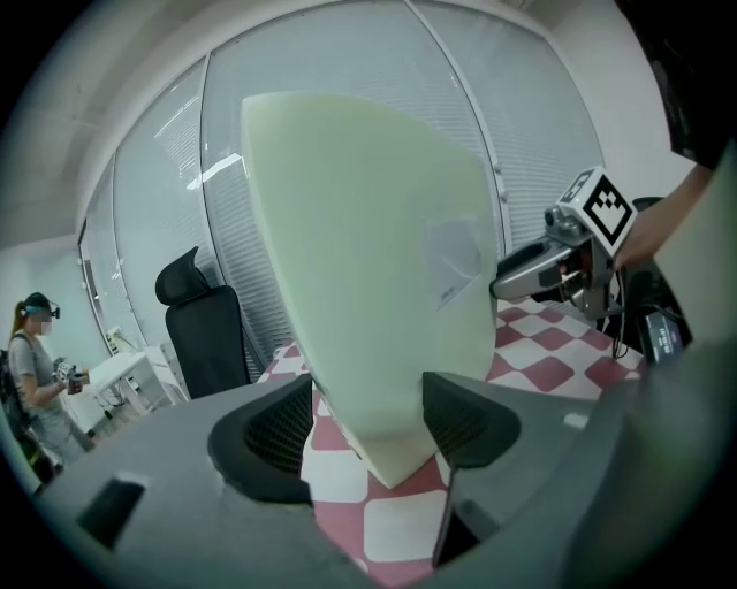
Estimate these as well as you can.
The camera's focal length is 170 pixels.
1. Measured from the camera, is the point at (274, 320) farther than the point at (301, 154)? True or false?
True
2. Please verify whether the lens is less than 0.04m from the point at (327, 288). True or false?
False
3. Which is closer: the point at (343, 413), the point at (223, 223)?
point at (343, 413)
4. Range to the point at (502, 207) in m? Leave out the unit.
0.504
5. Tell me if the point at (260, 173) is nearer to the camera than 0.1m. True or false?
True
